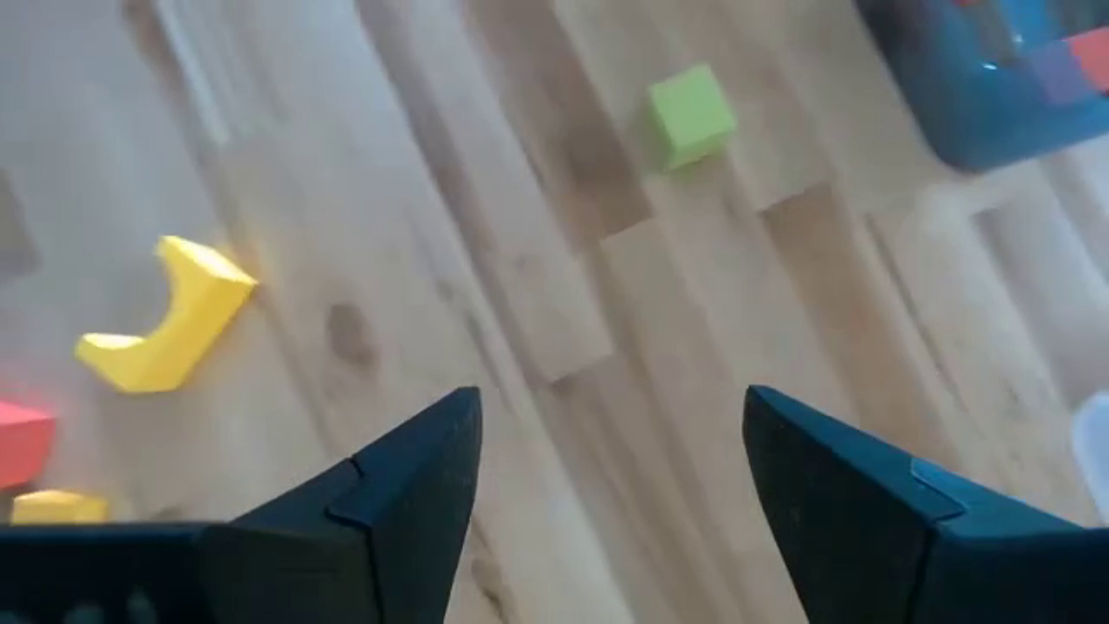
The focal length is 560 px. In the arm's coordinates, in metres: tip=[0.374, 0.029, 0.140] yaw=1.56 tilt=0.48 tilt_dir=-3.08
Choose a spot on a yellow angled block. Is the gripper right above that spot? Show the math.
Yellow angled block: pixel (175, 314)
Going straight down, the gripper lands at: (601, 392)
Error right in the image ~ -0.175 m
Error up in the image ~ 0.031 m
Image right, in the arm's axes = (cos(yaw), sin(yaw)) = (cos(1.56), sin(1.56)) = (0.011, 1.000)
Image up, in the arm's axes = (-sin(yaw), cos(yaw)) = (-1.000, 0.011)
Move = error right * image right + error up * image up = -0.175 * (0.011, 1.000) + 0.031 * (-1.000, 0.011) = (-0.033, -0.175) m
Goal = tip + move = (0.374, 0.029) + (-0.033, -0.175) = (0.341, -0.146) m
Distance to move = sqrt((-0.033)**2 + (-0.175)**2) = 0.178 m
Lined up (within 0.02 m)? 0.178 >= 0.02, so no
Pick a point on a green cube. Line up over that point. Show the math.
Green cube: pixel (688, 118)
Going straight down, the gripper lands at: (601, 392)
Error right in the image ~ 0.037 m
Error up in the image ~ 0.116 m
Image right, in the arm's axes = (cos(yaw), sin(yaw)) = (cos(1.56), sin(1.56)) = (0.011, 1.000)
Image up, in the arm's axes = (-sin(yaw), cos(yaw)) = (-1.000, 0.011)
Move = error right * image right + error up * image up = 0.037 * (0.011, 1.000) + 0.116 * (-1.000, 0.011) = (-0.116, 0.038) m
Goal = tip + move = (0.374, 0.029) + (-0.116, 0.038) = (0.258, 0.067) m
Distance to move = sqrt((-0.116)**2 + 0.038**2) = 0.122 m
Lined up to begin with (within 0.02 m)? 0.122 >= 0.02, so no
